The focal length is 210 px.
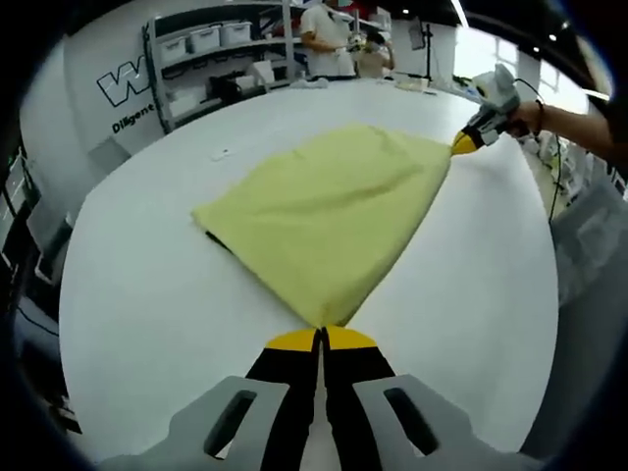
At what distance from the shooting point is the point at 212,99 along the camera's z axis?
1.621 metres

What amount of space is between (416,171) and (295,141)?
0.223 meters

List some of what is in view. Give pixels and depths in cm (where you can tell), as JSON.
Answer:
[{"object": "white round table", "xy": [138, 286]}, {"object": "pale yellow fabric garment", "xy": [329, 211], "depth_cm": 19.8}]

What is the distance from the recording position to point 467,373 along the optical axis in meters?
0.098

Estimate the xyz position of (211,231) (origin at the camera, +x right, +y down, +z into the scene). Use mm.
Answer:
(-114, -5, 202)

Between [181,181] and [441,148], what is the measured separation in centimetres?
48.1

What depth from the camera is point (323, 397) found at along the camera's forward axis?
3.99 inches

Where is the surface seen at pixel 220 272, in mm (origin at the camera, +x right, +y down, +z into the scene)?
(-91, 34, 176)

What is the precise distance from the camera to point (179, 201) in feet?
0.862

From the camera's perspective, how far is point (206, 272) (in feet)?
0.578

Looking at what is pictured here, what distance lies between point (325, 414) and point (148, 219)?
0.335 m

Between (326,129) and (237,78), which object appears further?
(237,78)

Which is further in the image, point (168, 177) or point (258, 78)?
point (258, 78)

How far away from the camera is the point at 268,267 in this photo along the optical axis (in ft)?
0.525

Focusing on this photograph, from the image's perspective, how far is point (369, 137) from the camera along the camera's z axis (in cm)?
33.6

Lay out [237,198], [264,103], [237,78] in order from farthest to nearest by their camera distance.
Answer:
[237,78] > [264,103] > [237,198]

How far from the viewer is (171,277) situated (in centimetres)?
17.3

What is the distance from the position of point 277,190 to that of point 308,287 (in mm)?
126
